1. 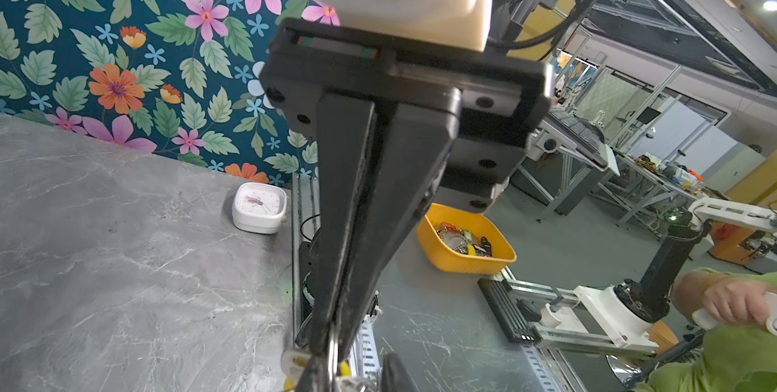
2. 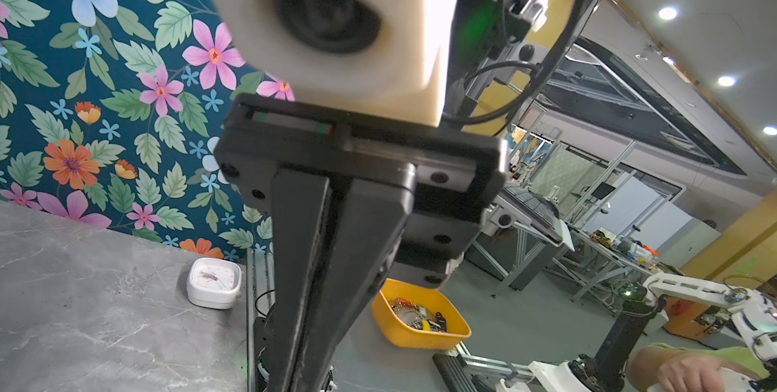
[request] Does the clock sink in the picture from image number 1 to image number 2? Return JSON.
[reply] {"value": "yes"}
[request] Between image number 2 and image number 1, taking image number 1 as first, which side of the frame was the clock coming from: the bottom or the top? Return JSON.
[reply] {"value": "the top"}
